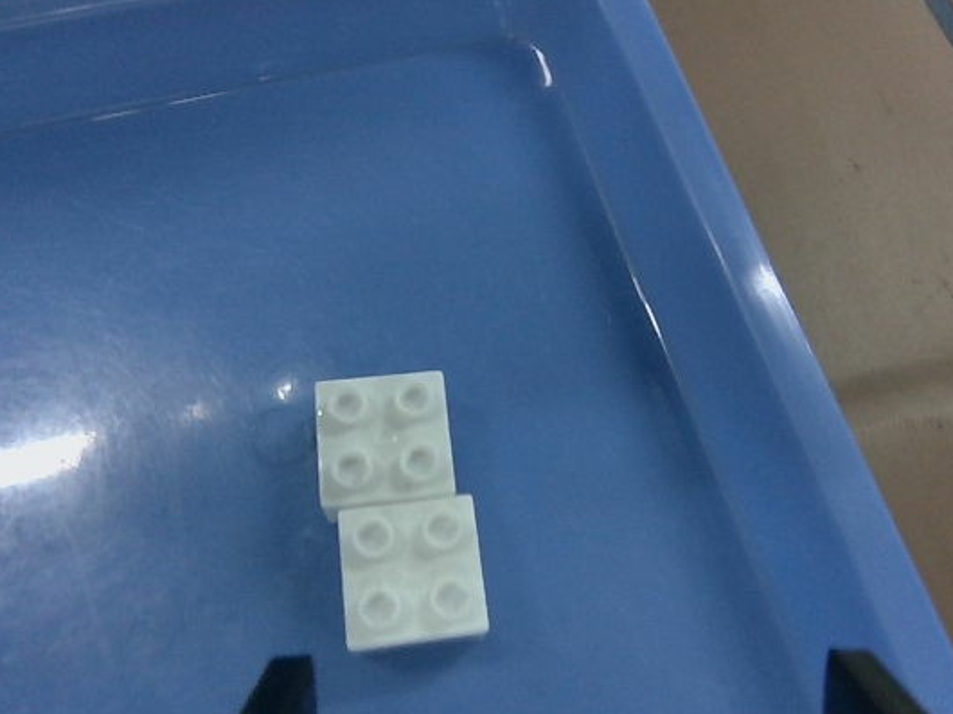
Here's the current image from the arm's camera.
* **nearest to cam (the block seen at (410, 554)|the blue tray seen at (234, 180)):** the block
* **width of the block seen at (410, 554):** 31 mm
